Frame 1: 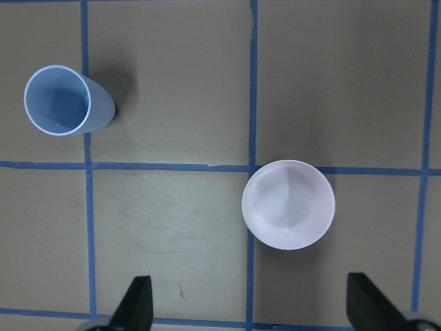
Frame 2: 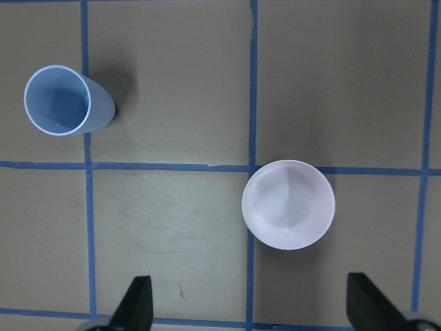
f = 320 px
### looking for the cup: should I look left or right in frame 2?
left

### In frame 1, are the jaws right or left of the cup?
right

